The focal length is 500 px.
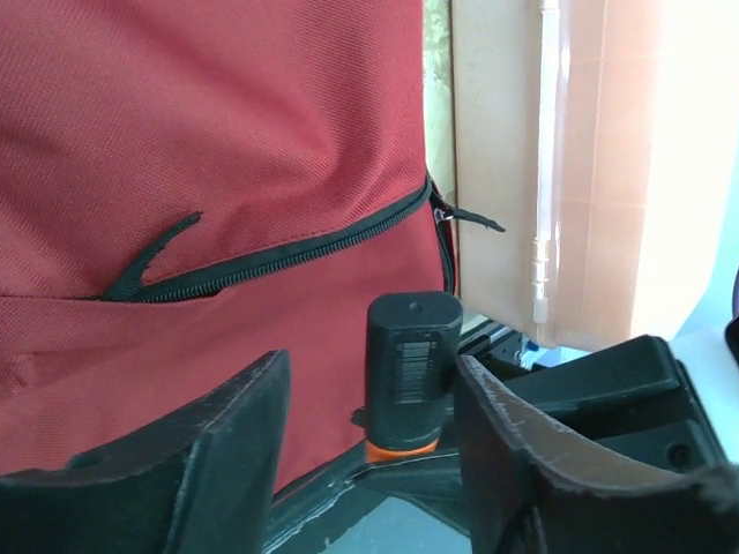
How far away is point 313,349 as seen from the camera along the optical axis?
32.6 cm

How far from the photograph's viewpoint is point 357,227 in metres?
0.20

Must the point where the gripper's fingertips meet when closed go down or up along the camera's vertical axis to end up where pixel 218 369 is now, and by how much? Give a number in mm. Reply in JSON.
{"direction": "down", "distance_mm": 25}

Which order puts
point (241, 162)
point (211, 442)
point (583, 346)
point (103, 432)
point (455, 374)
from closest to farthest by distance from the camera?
point (211, 442), point (455, 374), point (241, 162), point (103, 432), point (583, 346)

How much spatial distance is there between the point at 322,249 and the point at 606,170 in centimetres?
29.5

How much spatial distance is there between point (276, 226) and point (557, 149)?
299 mm

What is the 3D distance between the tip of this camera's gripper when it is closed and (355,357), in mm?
214

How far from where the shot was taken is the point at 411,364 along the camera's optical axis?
144 millimetres

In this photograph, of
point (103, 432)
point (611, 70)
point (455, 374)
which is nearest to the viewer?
point (455, 374)

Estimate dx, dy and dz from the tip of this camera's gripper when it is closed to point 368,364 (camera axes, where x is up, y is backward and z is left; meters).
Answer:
(-0.001, -0.001, 0.001)

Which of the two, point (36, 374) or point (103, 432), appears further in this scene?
point (103, 432)

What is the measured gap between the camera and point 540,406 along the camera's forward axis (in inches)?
7.50

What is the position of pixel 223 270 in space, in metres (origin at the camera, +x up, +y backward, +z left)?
(0.002, -0.191, 0.055)

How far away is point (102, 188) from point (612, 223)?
1.233 ft

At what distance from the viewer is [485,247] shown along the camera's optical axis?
0.50m

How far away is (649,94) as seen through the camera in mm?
350

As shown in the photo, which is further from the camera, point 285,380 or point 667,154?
point 667,154

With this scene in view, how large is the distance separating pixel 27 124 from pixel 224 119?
5.8cm

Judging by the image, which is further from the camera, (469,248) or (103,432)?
(469,248)

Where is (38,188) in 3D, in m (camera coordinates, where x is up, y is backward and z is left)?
(0.027, -0.159, 0.103)

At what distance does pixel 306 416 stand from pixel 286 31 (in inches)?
9.15

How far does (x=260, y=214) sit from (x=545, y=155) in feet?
0.98

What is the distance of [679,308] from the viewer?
468 mm

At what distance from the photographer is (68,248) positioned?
17.3 centimetres

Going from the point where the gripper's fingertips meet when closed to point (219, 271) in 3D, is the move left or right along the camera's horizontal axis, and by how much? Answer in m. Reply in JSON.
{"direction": "left", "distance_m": 0.057}

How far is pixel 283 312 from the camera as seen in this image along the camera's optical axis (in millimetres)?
298

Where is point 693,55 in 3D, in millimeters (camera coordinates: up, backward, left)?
(155, -334, -227)
